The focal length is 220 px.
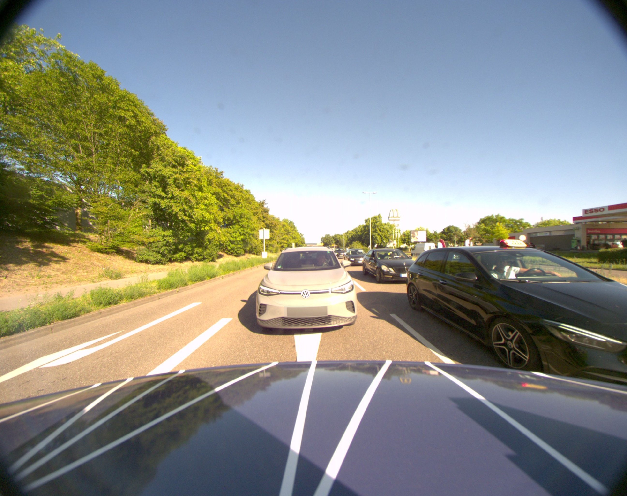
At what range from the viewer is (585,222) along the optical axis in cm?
3389

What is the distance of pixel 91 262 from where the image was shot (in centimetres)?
1172

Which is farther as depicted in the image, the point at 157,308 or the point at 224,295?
the point at 224,295

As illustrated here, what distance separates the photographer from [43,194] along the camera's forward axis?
35.6 ft

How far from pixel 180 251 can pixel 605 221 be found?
2356 inches

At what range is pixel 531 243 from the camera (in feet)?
126

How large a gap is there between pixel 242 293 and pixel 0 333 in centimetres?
566

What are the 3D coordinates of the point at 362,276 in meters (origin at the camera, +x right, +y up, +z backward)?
(2.75, -1.50, -12.66)

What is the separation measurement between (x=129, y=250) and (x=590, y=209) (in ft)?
164

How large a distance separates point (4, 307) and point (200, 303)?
16.2ft

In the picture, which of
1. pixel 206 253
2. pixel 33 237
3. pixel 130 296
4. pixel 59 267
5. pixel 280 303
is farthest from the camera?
pixel 206 253

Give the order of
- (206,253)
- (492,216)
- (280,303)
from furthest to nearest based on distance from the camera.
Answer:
(492,216) > (206,253) > (280,303)

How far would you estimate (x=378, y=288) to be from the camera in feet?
28.9

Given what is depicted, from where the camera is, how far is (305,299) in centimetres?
363

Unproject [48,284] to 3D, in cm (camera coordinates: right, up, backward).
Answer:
(-1024, -133, -848)

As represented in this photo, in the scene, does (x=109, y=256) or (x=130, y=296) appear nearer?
(x=130, y=296)

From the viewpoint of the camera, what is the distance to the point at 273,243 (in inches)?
2207

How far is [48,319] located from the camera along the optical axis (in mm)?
4637

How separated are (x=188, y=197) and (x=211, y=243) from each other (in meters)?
6.92

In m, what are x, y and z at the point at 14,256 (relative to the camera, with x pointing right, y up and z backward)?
(-12.77, -0.26, -9.35)

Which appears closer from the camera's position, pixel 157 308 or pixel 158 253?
pixel 157 308

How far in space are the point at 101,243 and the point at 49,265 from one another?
3.59 m

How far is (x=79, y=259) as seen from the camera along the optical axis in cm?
1133
